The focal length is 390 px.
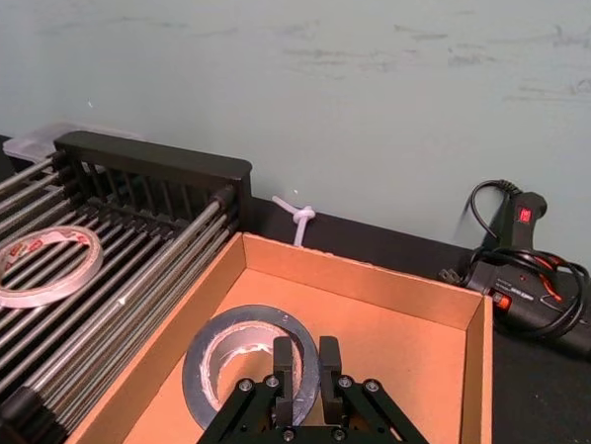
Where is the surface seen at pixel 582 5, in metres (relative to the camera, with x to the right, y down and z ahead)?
(0.184, -0.138, 0.252)

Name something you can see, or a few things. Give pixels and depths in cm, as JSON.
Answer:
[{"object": "glue gun", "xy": [529, 265], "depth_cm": 28.0}]

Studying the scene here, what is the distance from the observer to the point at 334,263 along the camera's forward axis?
0.309m

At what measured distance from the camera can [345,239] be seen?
1.268ft

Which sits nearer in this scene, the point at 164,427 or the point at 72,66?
the point at 164,427

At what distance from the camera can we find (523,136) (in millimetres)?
307

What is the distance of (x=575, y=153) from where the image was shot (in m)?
0.299

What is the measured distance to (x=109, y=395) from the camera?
216 mm

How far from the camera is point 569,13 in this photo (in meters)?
0.257

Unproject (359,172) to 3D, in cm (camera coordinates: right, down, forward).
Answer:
(6.3, -4.9, 38.7)

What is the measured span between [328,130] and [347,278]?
148 mm

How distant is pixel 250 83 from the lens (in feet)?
1.255

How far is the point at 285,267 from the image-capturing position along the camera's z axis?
0.334 m

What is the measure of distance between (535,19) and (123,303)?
0.323 metres

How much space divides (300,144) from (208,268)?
0.168 metres

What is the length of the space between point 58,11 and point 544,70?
48.6 cm

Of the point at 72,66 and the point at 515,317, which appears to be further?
the point at 72,66

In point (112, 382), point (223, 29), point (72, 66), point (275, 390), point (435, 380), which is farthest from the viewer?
point (72, 66)
